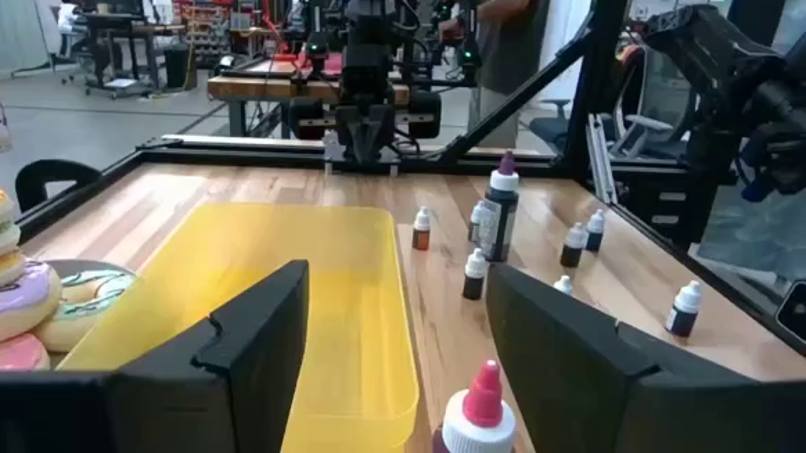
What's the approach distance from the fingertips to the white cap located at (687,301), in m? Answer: I'd say 0.221 meters.
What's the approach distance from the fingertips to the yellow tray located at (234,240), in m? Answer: I'd say 0.312 meters.
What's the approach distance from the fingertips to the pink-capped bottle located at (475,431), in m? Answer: I'd say 0.041 meters.
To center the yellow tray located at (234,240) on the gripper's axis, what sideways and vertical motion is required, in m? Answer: Shift 0.143 meters left and 0.127 meters down.
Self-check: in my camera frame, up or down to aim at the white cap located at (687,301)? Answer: Down, in its own frame.
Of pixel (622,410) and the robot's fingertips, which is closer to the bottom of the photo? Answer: Pixel (622,410) is nearer the bottom of the photo than the robot's fingertips.
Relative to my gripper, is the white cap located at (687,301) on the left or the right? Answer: Right for the white cap located at (687,301).
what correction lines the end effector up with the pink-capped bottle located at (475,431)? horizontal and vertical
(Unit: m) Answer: I'd say 0.033 meters right and 0.089 meters down.
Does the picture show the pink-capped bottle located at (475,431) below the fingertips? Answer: Yes.
